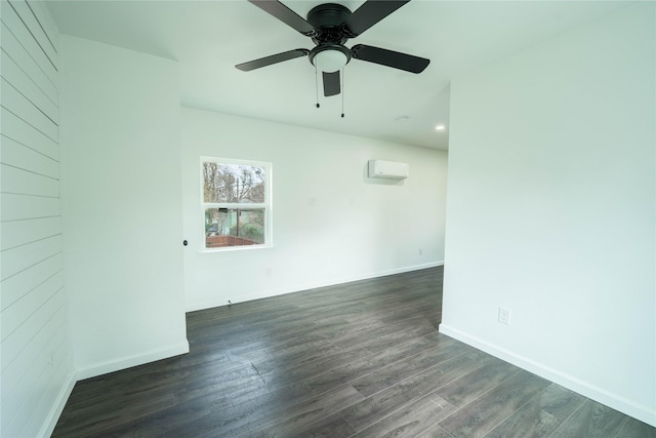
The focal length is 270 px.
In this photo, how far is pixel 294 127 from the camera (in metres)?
3.93

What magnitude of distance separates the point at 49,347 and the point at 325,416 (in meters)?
1.72

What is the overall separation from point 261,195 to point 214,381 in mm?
2389

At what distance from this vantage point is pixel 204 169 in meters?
3.42

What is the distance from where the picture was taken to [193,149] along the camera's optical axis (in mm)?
3273

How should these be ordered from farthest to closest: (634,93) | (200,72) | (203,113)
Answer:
(203,113) > (200,72) > (634,93)

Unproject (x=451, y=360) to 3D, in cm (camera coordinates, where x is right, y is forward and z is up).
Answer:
(105, 228, -120)

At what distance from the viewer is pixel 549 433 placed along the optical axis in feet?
5.12

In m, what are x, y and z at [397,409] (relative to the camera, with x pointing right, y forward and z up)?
(0.45, 1.73, -1.23)

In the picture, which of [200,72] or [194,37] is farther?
[200,72]

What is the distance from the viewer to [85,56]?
6.43ft

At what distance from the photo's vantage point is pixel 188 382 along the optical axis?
6.54 ft

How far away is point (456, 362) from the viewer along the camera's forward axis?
2.25 meters

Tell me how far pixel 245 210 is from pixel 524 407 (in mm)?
3402

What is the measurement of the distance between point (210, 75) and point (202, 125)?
989mm

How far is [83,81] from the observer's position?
1.95 metres

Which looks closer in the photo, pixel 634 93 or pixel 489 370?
pixel 634 93

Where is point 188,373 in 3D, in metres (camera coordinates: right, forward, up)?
(-1.09, 2.09, -1.20)

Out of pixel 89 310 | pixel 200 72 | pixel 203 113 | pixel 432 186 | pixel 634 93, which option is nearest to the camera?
pixel 634 93

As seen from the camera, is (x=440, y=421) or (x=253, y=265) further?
(x=253, y=265)

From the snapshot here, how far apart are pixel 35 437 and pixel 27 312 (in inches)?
25.8

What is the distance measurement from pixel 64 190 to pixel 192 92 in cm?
152

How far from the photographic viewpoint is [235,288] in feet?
11.8
